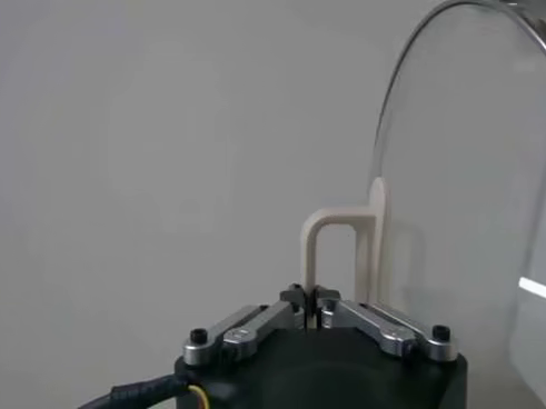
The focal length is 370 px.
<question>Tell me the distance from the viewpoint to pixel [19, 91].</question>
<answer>I'd estimate 59.9 centimetres.</answer>
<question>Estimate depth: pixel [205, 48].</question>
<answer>54.2 centimetres.</answer>
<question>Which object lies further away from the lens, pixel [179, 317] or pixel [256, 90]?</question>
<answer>Pixel [179, 317] is further away.</answer>
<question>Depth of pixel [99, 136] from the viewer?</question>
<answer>Approximately 59.6 centimetres.</answer>
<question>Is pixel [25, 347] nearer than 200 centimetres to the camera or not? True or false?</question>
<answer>True</answer>
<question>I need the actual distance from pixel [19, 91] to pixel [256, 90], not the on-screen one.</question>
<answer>My estimate is 38.5 centimetres.</answer>
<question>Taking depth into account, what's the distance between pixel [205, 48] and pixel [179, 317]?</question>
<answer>Looks like 44.2 centimetres.</answer>
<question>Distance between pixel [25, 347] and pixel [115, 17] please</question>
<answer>That's roughly 61.1 centimetres.</answer>
